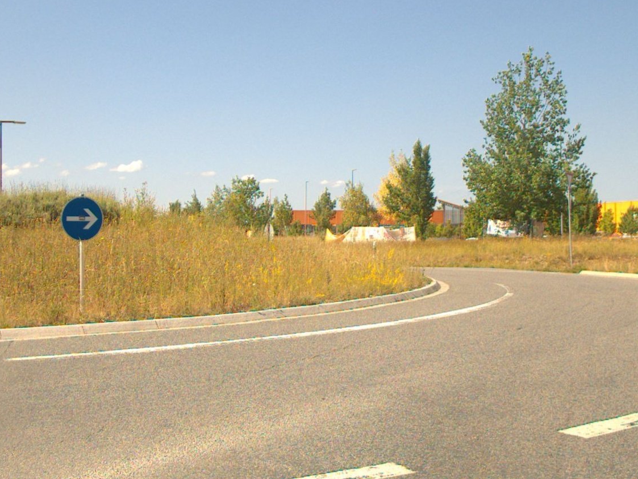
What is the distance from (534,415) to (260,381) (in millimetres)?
2505

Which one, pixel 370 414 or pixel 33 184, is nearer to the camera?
pixel 370 414

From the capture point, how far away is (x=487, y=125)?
178 feet

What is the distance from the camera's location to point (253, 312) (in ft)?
42.2

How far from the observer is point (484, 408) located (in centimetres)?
702

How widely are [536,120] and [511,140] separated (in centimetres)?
179

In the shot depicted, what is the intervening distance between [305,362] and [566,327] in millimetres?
4474

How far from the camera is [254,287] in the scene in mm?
14486

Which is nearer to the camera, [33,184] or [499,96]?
[33,184]

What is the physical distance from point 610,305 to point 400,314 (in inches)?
161

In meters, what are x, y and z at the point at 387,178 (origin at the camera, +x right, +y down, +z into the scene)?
(5.81, -4.88, 78.38)

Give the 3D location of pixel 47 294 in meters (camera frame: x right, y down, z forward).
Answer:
(-4.08, 0.79, 13.59)

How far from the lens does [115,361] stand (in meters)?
9.20

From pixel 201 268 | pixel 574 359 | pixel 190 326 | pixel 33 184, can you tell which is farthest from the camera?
pixel 33 184

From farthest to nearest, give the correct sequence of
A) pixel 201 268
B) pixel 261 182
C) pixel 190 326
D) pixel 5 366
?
pixel 261 182 → pixel 201 268 → pixel 190 326 → pixel 5 366

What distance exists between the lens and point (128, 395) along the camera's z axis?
749 centimetres

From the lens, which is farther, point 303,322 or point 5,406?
point 303,322

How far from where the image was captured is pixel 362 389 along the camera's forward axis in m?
7.82

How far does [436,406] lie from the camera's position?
728cm

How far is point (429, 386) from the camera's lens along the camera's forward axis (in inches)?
316

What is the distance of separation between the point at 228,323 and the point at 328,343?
2.29 meters

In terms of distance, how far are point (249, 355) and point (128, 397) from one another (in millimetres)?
2236

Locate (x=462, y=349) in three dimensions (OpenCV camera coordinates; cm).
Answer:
(156, 113, 1018)
